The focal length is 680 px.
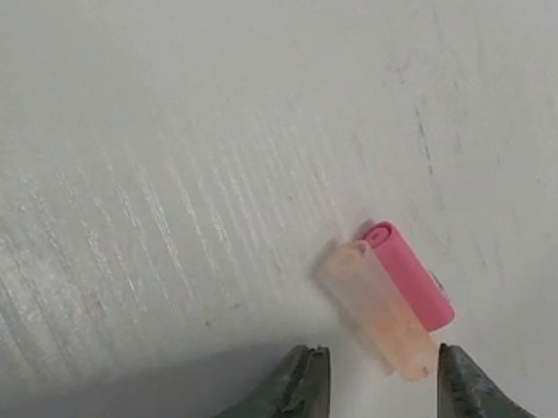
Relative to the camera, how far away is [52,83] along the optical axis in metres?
0.12

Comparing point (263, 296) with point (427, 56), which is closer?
point (263, 296)

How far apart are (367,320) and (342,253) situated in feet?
0.06

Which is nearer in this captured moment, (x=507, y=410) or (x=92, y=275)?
(x=507, y=410)

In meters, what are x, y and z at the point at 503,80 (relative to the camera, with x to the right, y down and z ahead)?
(0.067, -0.038, 0.198)

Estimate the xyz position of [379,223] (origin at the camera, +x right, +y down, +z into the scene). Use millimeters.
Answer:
(24, 3, 158)

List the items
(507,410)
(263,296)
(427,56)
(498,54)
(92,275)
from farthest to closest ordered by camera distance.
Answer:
(498,54)
(427,56)
(263,296)
(92,275)
(507,410)

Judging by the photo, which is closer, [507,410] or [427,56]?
[507,410]

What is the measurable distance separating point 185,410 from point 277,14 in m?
0.08

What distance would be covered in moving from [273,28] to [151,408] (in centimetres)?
7.9

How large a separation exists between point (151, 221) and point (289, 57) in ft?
0.16

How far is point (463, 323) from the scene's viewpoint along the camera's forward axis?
0.18 metres

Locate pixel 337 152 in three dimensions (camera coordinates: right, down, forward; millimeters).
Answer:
(14, -13, 155)

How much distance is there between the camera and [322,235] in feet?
0.49

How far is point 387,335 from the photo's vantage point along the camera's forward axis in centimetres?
15.9

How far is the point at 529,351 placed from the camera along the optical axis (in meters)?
0.20

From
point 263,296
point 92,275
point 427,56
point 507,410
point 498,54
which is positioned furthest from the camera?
point 498,54

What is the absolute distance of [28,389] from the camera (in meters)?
0.11

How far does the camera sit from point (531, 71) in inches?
8.21

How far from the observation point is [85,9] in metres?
0.12

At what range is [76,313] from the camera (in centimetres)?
11.6

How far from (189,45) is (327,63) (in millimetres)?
35

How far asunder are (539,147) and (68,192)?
0.494 ft
